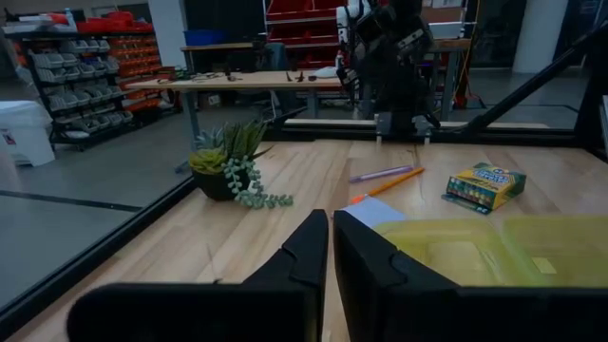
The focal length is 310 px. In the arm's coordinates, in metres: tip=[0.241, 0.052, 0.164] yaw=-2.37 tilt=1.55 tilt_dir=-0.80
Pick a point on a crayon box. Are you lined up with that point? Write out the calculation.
Crayon box: pixel (486, 184)
Spot straight below the gripper: below the picture
Error right in the picture ≈ 0.248 m
Error up in the picture ≈ 0.317 m
Picture right, in the arm's axes = (cos(yaw), sin(yaw)) = (cos(-2.37), sin(-2.37)) = (-0.717, -0.697)
Picture up, in the arm's axes = (-sin(yaw), cos(yaw)) = (0.697, -0.717)
Move = error right × picture right + error up × picture up = 0.248 × (-0.717, -0.697) + 0.317 × (0.697, -0.717) = (0.043, -0.400) m
Goal = tip + move = (0.241, 0.052) + (0.043, -0.400) = (0.284, -0.348) m
Length of the move = √(0.043² + (-0.400)²) = 0.402 m
Lined up (within 0.02 m)? 0.402 ≥ 0.02, so no
